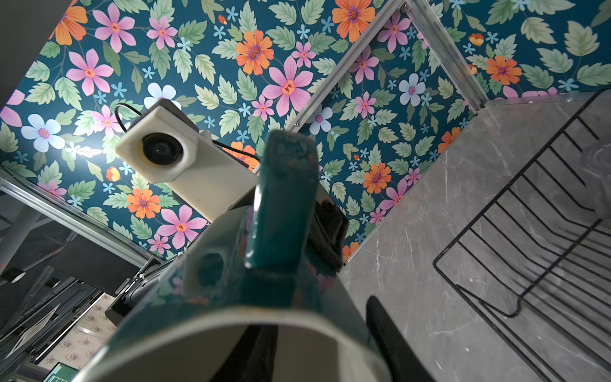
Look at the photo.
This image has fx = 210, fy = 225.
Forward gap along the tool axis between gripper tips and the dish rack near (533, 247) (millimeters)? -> 206 mm
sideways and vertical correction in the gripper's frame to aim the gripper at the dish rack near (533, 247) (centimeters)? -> 34.8 cm to the right, 14.9 cm down
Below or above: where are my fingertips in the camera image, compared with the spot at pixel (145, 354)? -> above
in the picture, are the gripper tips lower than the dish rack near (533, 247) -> yes
